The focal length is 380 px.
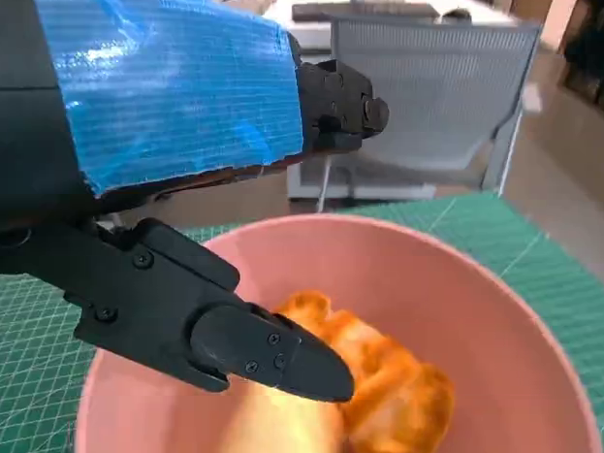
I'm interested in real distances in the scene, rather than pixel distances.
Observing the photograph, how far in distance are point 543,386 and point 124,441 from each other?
18.3cm

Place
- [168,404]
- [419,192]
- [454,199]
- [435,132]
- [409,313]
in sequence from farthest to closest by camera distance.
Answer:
[419,192] > [435,132] > [454,199] > [409,313] > [168,404]

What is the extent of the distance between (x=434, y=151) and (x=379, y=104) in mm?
949

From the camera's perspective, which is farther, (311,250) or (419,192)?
(419,192)

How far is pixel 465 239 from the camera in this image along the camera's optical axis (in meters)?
0.380

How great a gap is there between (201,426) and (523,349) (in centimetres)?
16.5

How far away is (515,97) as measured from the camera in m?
0.898

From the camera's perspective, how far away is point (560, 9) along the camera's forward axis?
2888 mm

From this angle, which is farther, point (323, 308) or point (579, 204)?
point (579, 204)

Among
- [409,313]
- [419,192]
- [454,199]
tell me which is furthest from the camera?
[419,192]

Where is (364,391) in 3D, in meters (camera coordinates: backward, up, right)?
(-0.198, -0.086, 0.032)

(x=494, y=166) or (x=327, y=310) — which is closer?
(x=327, y=310)

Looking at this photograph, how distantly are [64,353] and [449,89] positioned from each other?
91.9 centimetres

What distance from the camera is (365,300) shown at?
0.252 metres

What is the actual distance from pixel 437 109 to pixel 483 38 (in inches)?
6.87

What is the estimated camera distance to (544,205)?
161.0cm

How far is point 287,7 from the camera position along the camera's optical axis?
1089 millimetres

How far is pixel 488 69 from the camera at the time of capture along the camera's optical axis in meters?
0.867

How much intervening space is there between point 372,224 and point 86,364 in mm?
229

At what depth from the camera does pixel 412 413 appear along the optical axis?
0.621ft

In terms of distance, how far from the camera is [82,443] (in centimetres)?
13.1

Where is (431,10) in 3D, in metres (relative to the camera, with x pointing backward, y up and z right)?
(-1.034, 0.592, 0.356)

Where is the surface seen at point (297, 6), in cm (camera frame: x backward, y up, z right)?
(-100.3, 58.4, -1.3)
